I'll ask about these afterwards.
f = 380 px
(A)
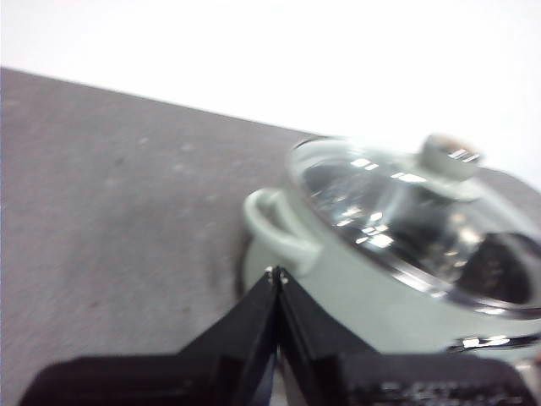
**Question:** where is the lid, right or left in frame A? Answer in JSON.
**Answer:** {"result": "right"}

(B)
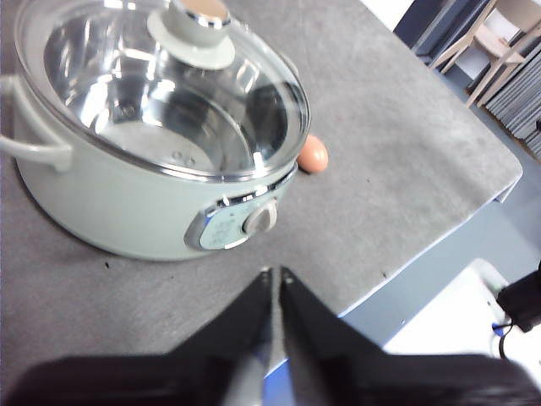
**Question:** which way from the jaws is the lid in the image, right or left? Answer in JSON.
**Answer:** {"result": "left"}

